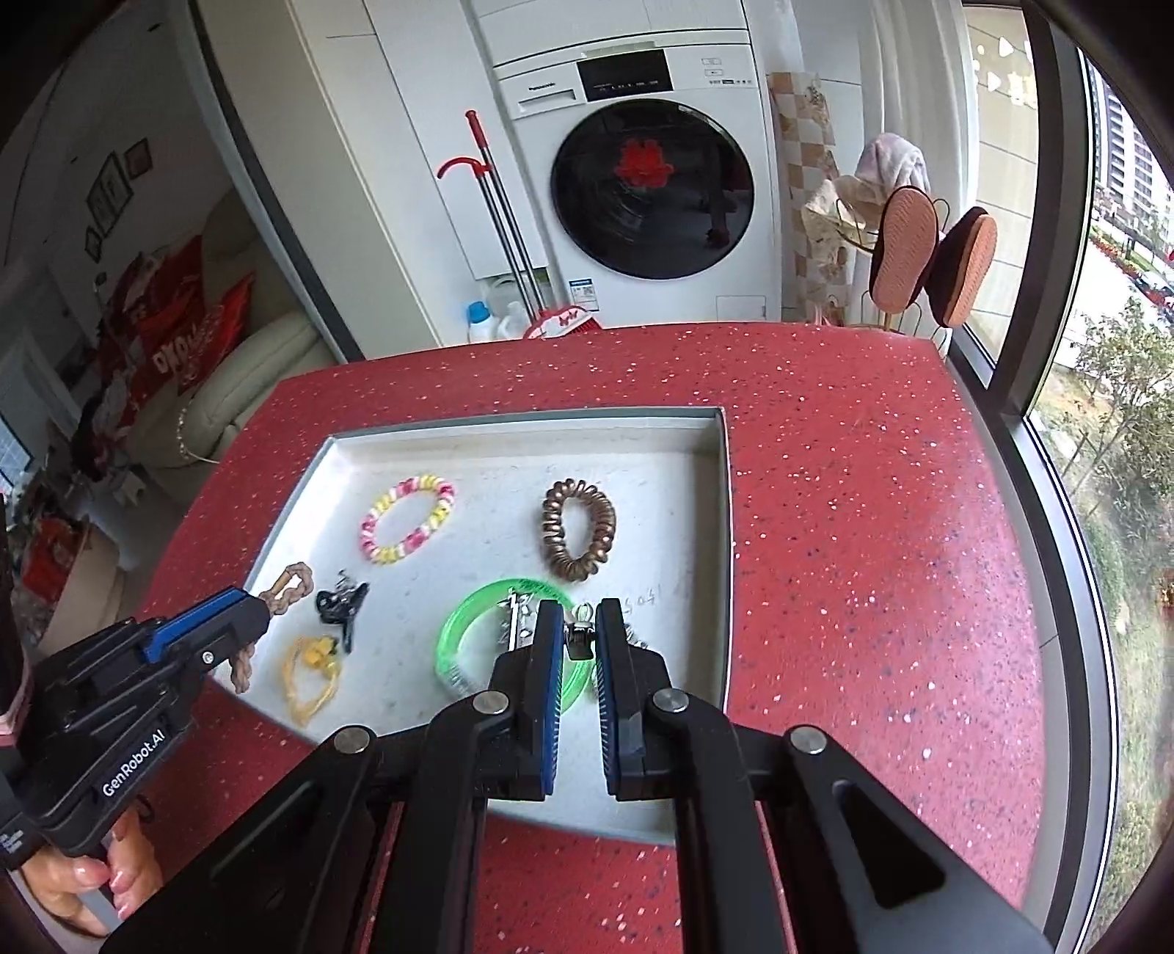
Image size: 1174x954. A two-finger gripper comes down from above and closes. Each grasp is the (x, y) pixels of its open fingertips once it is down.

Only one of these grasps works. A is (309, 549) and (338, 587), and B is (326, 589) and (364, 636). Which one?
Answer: B

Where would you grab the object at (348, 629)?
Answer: [[310, 604], [383, 619]]

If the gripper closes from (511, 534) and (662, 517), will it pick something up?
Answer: Yes

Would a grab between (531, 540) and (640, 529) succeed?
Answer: Yes

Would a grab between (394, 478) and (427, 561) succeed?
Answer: Yes

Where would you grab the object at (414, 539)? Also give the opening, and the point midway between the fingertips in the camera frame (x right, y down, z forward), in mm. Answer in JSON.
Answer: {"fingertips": [[357, 563], [457, 473]], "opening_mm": 90, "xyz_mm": [-110, 11, 281]}

